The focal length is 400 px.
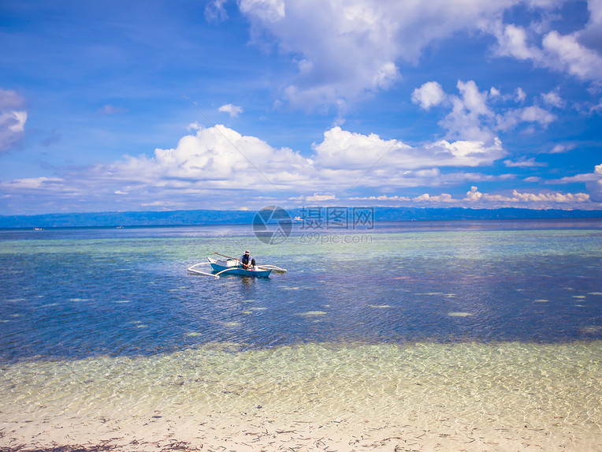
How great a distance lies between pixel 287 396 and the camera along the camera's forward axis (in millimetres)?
8299

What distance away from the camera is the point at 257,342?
39.6 ft

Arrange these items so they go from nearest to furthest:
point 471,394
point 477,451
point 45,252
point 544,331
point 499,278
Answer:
point 477,451 → point 471,394 → point 544,331 → point 499,278 → point 45,252

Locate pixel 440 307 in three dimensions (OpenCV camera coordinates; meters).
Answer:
(5.72, 3.33, 15.98)

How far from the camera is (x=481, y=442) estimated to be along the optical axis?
20.7ft

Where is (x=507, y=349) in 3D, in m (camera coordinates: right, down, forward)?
(5.77, 3.44, 10.84)

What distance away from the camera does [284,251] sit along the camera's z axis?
46.6m

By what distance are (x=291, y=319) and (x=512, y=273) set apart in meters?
16.8

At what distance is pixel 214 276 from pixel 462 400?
20.0 m

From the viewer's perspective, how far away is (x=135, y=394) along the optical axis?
8553 mm

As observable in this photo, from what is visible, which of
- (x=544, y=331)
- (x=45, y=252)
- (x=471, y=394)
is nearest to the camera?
(x=471, y=394)

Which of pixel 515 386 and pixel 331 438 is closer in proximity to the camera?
pixel 331 438

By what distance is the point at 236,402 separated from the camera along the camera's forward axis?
26.4 ft

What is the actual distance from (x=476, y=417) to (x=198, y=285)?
18366 millimetres

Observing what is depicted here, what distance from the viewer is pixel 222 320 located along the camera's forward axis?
14912 mm

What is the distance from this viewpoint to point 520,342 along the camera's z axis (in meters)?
11.3

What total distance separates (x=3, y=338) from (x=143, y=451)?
31.6 ft

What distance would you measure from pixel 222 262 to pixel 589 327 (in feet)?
66.3

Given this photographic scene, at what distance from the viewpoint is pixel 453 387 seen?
8.47 metres

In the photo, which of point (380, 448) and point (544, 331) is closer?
point (380, 448)

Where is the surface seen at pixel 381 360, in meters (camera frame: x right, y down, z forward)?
(2.11, 3.51, 10.22)

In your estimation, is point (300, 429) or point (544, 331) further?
point (544, 331)

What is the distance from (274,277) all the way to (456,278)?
11097 mm
